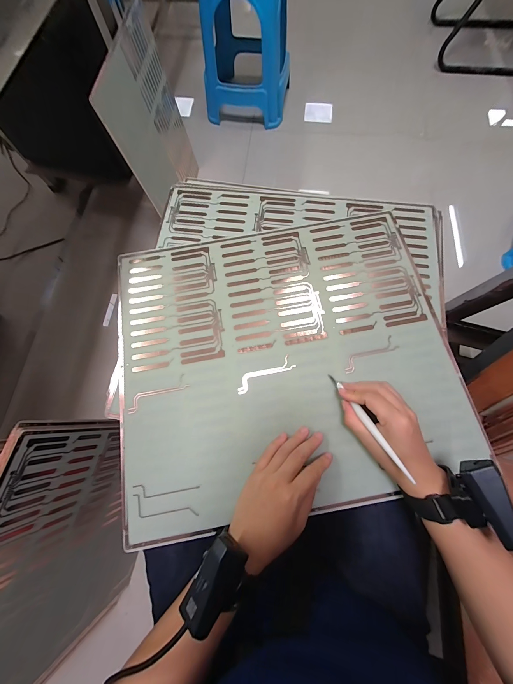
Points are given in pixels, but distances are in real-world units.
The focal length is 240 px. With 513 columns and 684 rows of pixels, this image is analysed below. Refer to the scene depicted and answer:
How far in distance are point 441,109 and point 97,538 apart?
88.92 inches

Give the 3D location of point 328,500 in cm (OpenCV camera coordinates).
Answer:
(9.3, 20.6, 31.4)

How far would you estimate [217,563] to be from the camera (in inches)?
8.87

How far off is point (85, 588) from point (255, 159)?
1.54 metres

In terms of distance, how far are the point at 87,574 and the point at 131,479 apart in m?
0.35

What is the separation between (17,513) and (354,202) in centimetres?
71.5

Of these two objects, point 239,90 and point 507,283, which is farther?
point 239,90

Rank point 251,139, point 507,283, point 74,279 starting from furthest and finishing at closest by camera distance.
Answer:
point 251,139 > point 74,279 > point 507,283

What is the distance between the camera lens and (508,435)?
446mm

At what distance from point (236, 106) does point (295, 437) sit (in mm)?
1436

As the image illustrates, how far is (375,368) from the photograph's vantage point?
35.7 centimetres

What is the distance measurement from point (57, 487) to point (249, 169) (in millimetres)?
1283

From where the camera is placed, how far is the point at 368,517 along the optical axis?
0.34 m

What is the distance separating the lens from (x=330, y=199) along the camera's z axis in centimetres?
45.2

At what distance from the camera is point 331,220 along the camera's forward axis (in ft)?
1.43

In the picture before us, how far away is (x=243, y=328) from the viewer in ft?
1.25

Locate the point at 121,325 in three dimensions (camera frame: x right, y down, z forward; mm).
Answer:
(-213, -27, 384)

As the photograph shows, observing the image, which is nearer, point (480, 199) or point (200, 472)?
point (200, 472)

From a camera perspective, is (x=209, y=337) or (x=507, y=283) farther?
(x=507, y=283)

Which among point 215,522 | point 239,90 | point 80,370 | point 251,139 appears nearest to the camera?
point 215,522

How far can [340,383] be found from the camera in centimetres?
34.0

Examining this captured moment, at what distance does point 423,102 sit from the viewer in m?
1.33

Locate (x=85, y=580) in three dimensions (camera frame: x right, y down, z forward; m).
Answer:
(-0.332, 0.463, 0.472)
